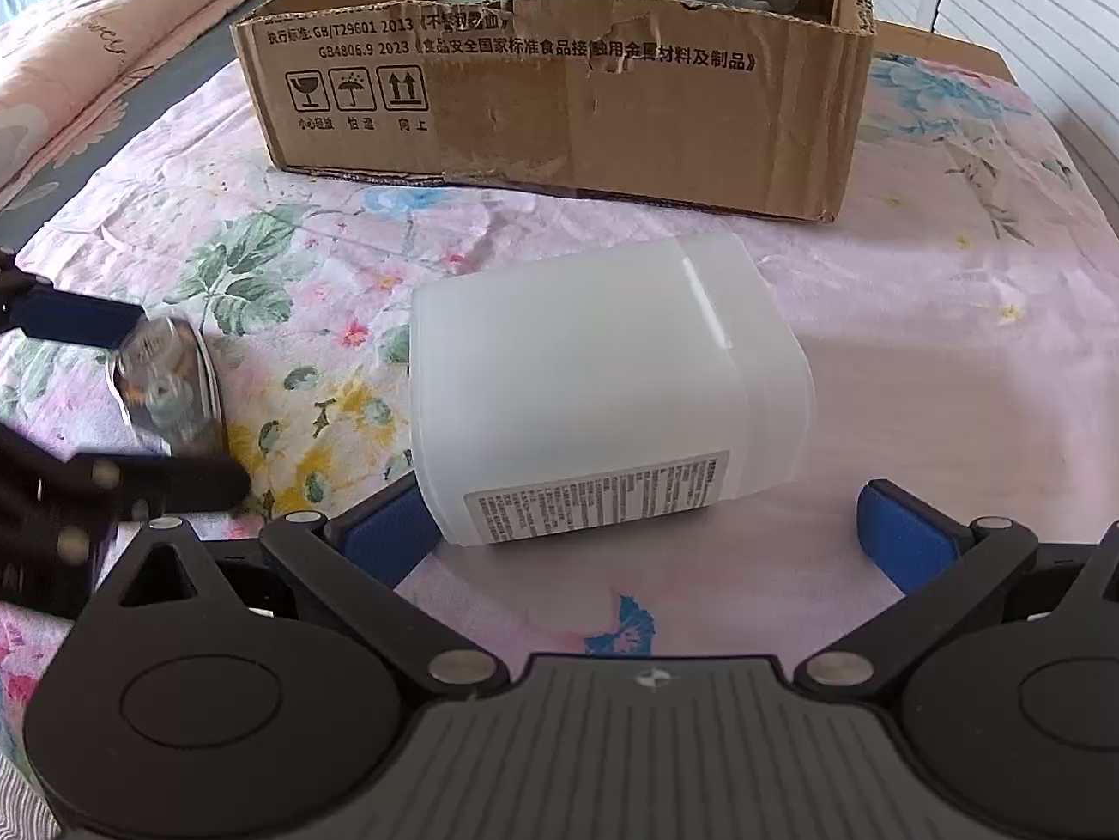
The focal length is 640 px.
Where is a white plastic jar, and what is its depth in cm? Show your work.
Pixel: (629, 382)
Edge pixels: (412, 423), (801, 350)
Size in the image = √((801 − 412)² + (423 − 350)²) = 396 px
True size ≈ 8.2 cm
Depth = focal length × true size ÷ size in the image = 640 × 8.2 ÷ 396 = 13.3 cm
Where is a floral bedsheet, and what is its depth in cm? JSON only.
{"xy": [972, 316], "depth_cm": 19.6}
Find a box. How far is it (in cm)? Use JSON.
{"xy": [667, 100], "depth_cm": 19.9}
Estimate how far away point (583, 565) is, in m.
0.140
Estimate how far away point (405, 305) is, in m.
0.197
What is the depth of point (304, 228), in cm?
22.6
